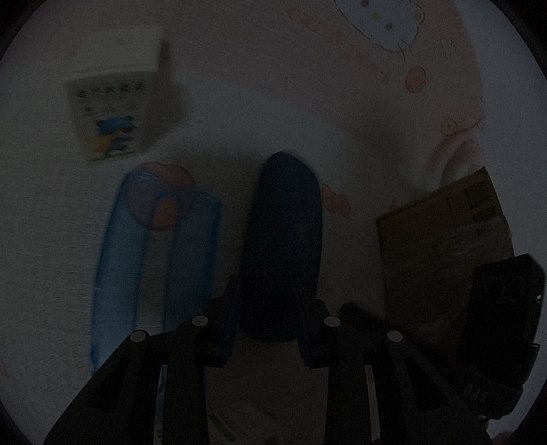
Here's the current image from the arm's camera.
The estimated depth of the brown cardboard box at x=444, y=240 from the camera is 19.2 cm.
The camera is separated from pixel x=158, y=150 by 13.9 cm.
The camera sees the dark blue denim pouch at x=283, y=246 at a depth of 13.9 cm.
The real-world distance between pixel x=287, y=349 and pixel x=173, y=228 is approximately 13.0 cm.
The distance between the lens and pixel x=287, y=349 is 15.3 cm.
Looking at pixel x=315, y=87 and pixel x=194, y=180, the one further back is pixel x=315, y=87.
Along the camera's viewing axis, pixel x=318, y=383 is 15.8 cm out.
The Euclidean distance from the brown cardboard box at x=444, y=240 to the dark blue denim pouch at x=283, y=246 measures 21.2 cm.
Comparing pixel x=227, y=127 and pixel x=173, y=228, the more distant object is pixel x=227, y=127.
